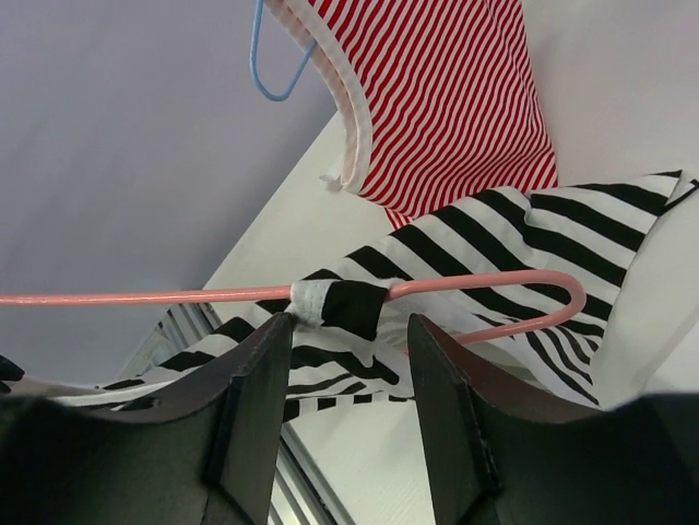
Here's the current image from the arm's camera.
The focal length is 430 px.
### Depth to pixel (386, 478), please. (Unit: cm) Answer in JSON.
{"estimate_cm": 44.9}

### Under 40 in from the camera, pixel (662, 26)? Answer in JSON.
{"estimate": true}

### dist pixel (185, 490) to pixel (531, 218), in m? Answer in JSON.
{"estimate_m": 0.403}

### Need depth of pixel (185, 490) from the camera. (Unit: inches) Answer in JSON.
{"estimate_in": 2.4}

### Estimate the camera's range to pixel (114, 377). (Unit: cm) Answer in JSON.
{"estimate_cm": 83.3}

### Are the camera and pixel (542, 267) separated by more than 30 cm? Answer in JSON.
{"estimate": true}

